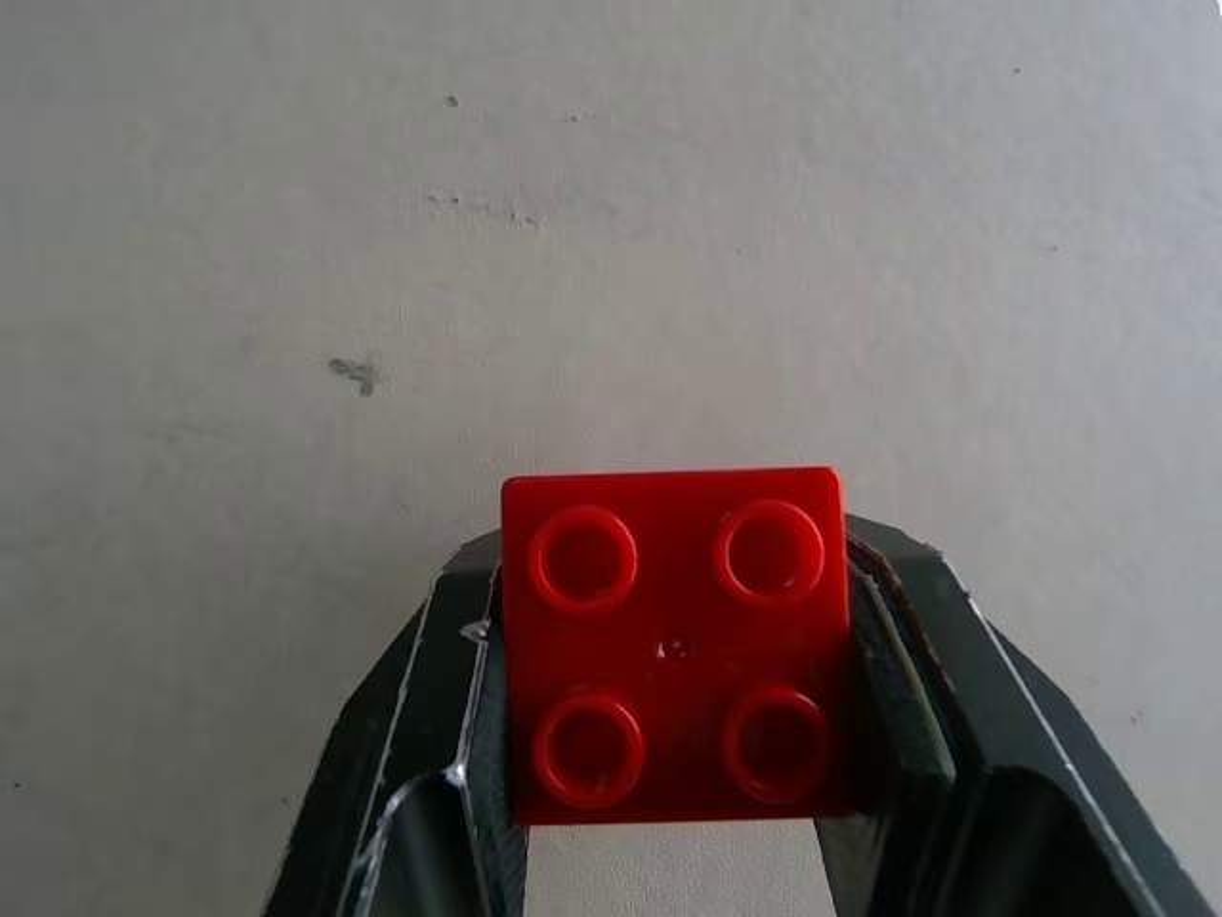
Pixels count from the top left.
[INFO] width of the red cube in scene: 31 mm
[INFO] the red cube depth estimate: 69 mm
